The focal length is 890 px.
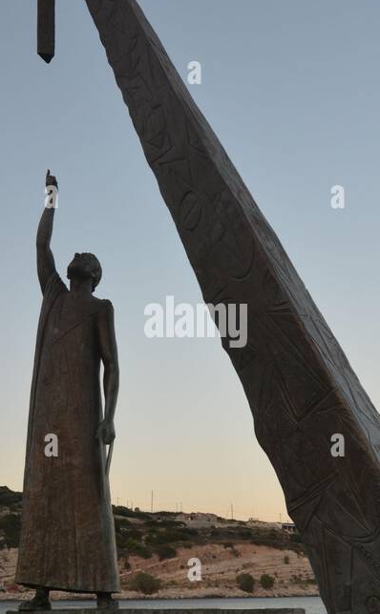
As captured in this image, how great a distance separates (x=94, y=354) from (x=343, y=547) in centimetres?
199

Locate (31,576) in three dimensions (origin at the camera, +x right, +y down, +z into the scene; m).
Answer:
(-0.86, 1.46, 4.71)

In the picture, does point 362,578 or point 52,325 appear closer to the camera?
point 362,578

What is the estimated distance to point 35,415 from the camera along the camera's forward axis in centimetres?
502

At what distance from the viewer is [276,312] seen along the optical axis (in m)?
3.99

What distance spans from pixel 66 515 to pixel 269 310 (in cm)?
169

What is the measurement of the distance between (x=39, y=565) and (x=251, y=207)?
7.26ft

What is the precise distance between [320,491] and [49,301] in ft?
7.25

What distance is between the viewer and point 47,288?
5271mm

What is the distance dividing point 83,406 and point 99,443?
23cm

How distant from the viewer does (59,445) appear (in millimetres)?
4871

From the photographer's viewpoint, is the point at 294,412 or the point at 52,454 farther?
the point at 52,454

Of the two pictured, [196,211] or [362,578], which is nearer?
[362,578]

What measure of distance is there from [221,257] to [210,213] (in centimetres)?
25

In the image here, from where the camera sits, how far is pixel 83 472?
15.8ft

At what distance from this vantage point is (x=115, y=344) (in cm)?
503

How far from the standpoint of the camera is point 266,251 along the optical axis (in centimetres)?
415

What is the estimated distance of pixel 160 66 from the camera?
4742mm

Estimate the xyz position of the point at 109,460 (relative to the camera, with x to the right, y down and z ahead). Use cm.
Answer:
(-45, 86, 491)

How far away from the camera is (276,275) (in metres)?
4.05

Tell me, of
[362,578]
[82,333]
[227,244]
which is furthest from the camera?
[82,333]

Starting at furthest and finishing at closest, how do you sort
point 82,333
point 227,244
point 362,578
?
point 82,333 > point 227,244 > point 362,578

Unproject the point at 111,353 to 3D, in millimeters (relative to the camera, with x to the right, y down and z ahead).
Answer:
(-445, 268, 5012)
